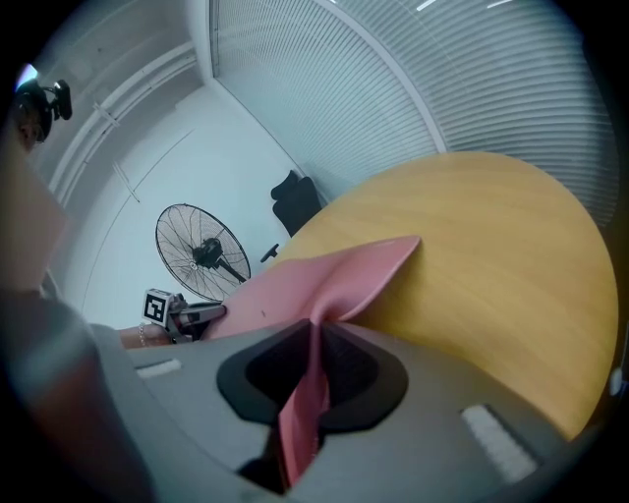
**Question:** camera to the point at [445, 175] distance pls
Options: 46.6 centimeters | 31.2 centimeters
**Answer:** 31.2 centimeters

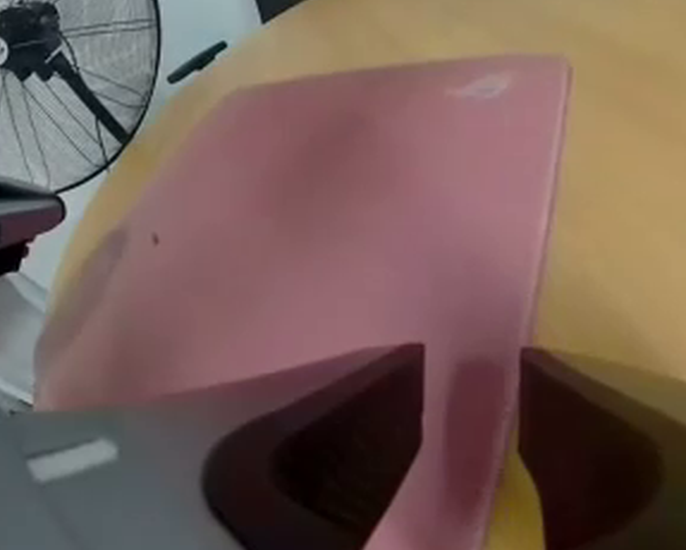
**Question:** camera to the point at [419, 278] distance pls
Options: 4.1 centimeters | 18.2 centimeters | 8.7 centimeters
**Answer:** 18.2 centimeters

